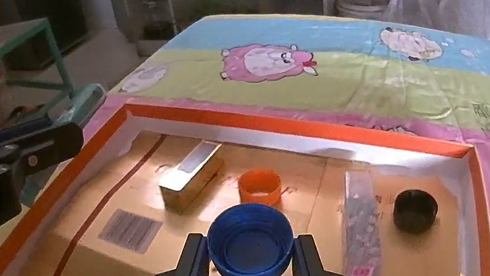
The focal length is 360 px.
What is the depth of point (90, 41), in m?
2.470
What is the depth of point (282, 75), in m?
0.387
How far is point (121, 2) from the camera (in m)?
1.996
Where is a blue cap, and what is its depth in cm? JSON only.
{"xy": [251, 237], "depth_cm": 12.8}
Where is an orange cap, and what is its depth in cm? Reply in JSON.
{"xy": [258, 185], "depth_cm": 24.9}
